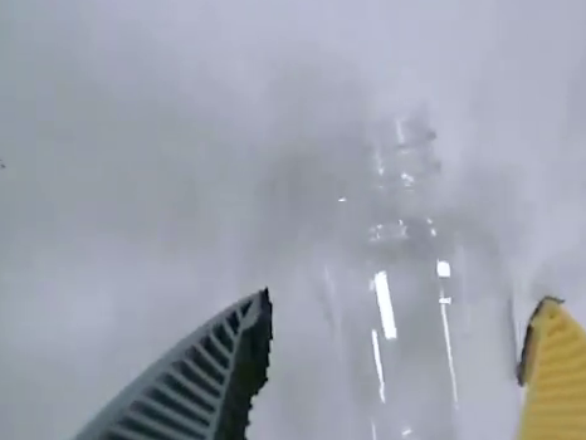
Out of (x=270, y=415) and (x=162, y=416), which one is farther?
(x=270, y=415)

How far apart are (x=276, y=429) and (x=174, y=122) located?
0.08 meters

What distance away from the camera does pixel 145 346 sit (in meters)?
0.15

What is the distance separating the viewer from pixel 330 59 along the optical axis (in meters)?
0.13

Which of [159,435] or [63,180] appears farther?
[63,180]

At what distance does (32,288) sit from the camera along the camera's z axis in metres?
0.15

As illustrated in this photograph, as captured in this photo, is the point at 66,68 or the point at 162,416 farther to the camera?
the point at 66,68

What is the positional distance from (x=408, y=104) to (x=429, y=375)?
6.8 cm

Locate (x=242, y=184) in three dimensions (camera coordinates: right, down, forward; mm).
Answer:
(-12, -9, 136)

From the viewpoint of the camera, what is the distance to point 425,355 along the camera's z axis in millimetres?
141

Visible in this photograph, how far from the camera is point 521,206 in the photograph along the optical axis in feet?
0.43

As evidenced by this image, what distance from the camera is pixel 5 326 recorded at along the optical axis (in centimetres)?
14.9

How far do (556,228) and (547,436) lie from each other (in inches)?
2.36

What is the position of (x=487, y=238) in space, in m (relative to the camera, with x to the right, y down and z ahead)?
(0.047, 0.004, 0.134)

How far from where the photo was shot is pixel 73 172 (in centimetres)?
13.9

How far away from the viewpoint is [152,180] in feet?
0.45

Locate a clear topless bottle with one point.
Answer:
(411, 323)
